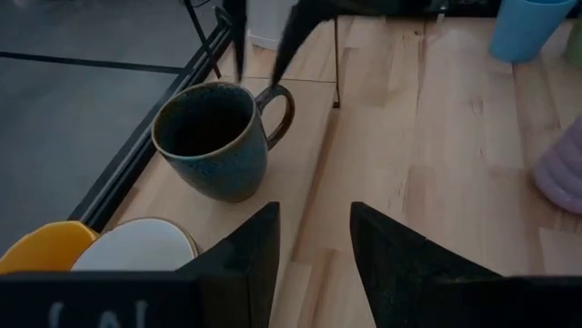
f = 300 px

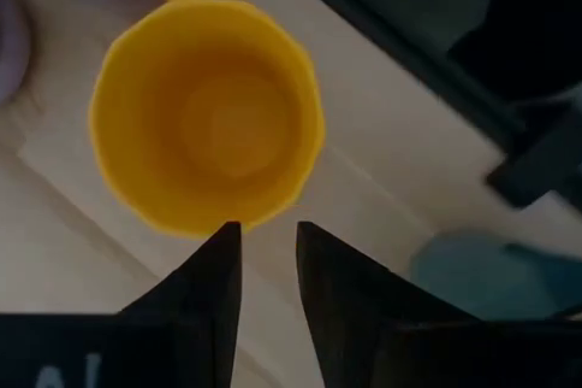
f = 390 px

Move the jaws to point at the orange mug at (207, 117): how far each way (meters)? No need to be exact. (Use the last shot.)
0.03 m to the left and 0.01 m up in the gripper's frame.
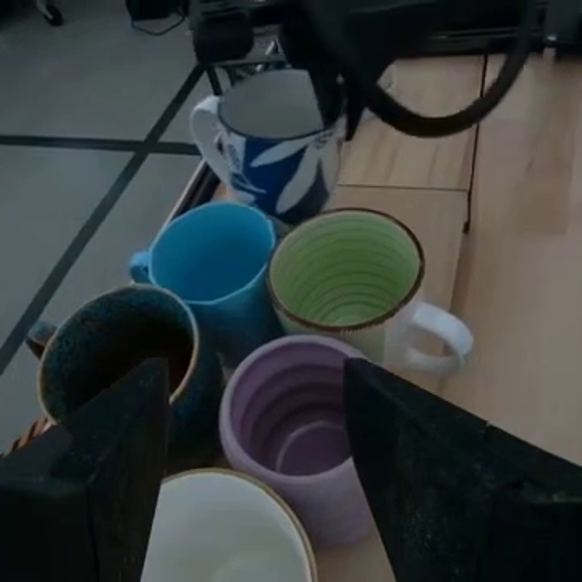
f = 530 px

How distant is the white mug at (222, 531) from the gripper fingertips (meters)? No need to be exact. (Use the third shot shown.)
roughly 0.15 m
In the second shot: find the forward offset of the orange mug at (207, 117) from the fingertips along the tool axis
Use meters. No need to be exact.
Looks like 0.14 m.
